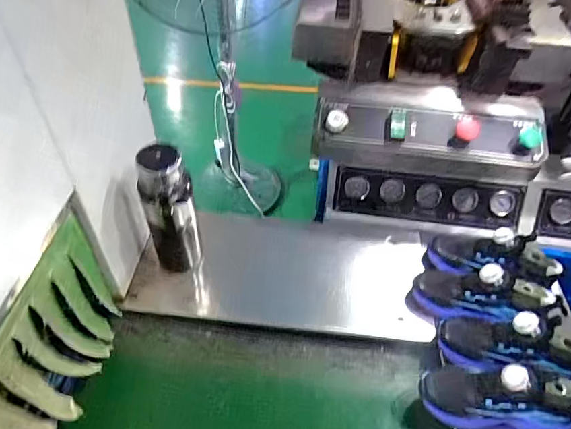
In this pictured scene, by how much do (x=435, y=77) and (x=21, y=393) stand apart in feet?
2.763

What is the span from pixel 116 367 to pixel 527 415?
595 millimetres

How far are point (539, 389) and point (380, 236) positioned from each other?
423mm

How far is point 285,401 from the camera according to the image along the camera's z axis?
660mm

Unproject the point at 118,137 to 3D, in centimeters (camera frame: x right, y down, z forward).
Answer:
(-26.5, -12.2, 66.3)

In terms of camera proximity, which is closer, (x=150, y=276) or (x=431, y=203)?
(x=150, y=276)

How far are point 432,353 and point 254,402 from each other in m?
0.294

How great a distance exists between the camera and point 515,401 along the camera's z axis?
1.824 ft

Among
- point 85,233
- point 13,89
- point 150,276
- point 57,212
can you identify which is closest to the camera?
point 13,89

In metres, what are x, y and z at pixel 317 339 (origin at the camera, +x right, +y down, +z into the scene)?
(0.053, 0.207, 0.704)

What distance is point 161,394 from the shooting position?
650 millimetres

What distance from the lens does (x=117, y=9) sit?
0.606 metres

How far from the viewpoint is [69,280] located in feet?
1.845

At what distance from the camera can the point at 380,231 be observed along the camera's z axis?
3.049ft

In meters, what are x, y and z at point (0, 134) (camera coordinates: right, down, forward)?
(-0.306, -0.086, 0.446)

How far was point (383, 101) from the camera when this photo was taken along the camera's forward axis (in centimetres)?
81.2

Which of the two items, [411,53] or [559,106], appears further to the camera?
[559,106]

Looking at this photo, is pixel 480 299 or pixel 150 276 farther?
pixel 150 276

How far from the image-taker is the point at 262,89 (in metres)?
2.383

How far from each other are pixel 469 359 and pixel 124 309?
55.4 cm

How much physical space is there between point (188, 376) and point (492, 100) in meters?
0.726

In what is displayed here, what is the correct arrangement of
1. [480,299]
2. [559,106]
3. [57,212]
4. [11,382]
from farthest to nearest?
[559,106]
[480,299]
[57,212]
[11,382]

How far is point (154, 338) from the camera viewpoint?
27.44 inches
